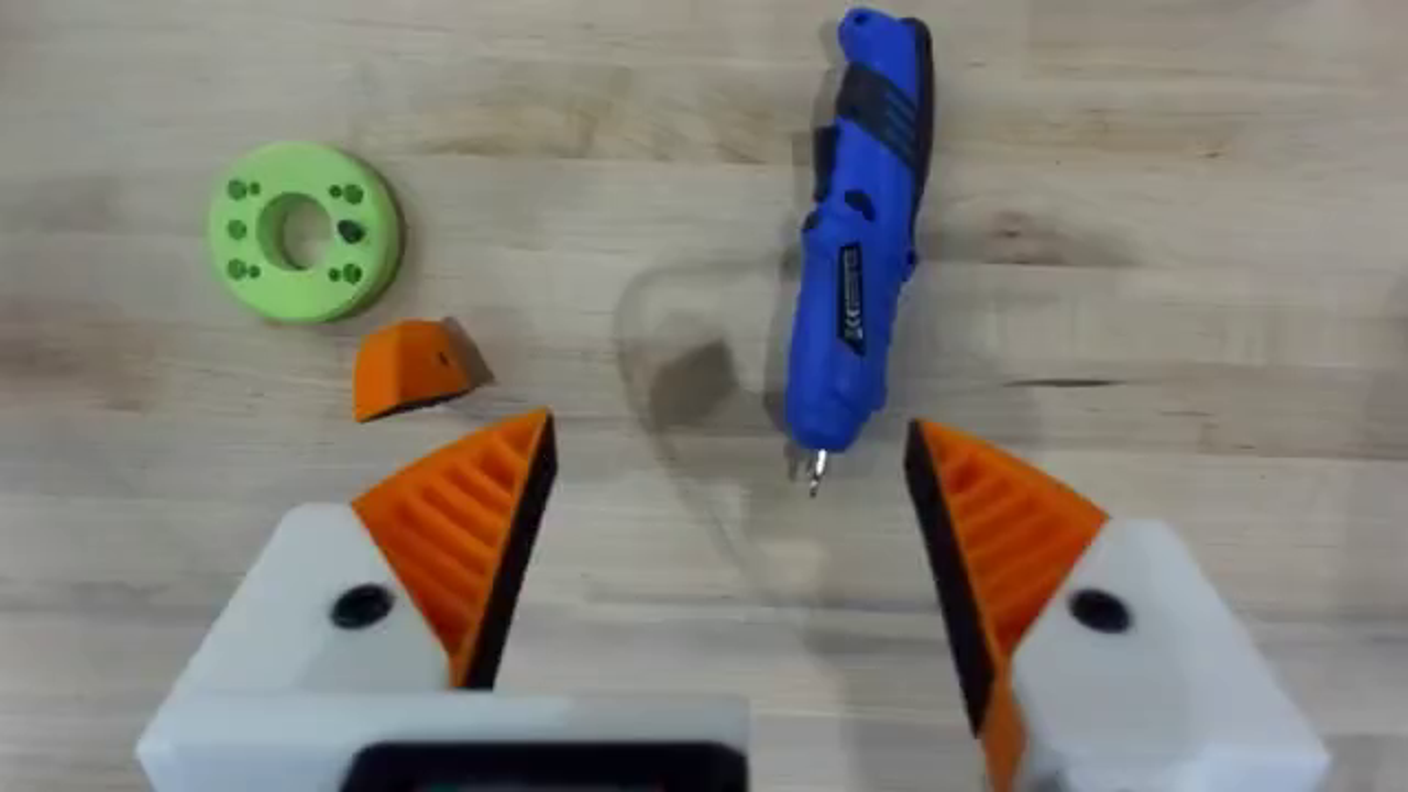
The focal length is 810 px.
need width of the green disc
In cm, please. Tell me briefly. About 9.2 cm across.
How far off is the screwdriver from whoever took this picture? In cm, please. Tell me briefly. Depth: 36.5 cm.
